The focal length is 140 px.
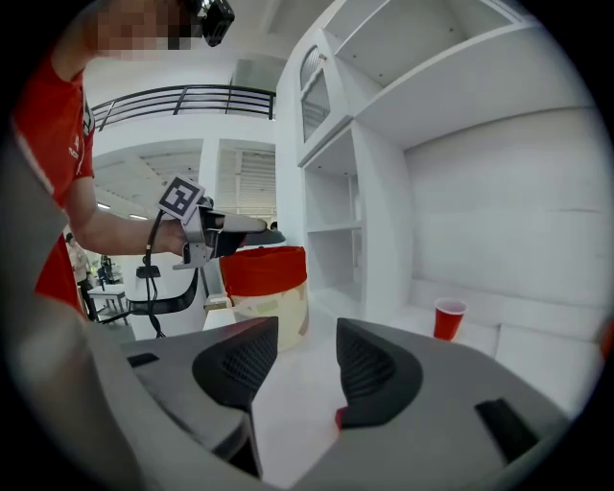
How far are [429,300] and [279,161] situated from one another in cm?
179.0

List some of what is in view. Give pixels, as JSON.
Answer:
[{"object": "red block", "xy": [340, 418]}]

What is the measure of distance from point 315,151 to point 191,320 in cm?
121.8

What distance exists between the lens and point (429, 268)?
0.342 meters

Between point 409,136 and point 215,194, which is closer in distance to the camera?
point 409,136

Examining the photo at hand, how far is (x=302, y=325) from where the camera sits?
0.279 m

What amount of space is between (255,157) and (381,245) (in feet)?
8.346

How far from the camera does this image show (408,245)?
0.357 m

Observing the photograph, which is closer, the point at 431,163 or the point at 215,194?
the point at 431,163

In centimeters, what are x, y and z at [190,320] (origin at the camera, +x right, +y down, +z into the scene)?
(-80.6, 52.0, 76.7)

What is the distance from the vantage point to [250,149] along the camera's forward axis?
1741 millimetres

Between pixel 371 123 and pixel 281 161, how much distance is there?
144.1cm

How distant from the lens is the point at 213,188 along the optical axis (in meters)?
1.430

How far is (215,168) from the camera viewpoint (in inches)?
55.82

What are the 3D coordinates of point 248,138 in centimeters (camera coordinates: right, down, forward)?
(-76.1, -138.9, 155.2)

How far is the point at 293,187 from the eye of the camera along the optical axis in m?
1.199

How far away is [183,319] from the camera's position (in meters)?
0.721
